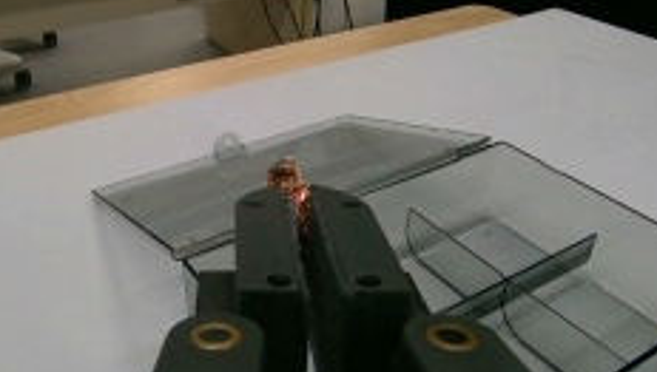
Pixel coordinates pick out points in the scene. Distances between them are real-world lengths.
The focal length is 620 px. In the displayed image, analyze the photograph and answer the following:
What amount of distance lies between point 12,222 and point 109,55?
6.139ft

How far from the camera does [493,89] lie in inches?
19.30

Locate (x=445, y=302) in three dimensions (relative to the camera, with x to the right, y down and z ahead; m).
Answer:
(0.051, 0.053, 0.287)

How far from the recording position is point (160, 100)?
1.515 feet

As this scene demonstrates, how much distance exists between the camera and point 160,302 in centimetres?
27.0

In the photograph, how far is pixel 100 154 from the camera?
37.3 centimetres

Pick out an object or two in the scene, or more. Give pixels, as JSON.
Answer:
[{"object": "clear compartment box", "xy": [541, 276]}]

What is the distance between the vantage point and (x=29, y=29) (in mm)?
1272

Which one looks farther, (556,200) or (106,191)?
(106,191)

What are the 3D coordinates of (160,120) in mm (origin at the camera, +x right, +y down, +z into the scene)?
(-115, -45, 412)

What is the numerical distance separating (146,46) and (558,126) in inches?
74.70

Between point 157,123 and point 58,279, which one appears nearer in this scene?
point 58,279

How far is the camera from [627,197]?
0.377 m

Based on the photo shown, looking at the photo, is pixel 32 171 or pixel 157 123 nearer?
pixel 32 171

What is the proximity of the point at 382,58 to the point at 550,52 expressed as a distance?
0.476 ft

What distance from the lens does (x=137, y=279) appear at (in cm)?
28.2

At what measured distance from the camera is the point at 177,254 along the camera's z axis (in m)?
0.238

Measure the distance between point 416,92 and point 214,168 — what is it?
0.185 m
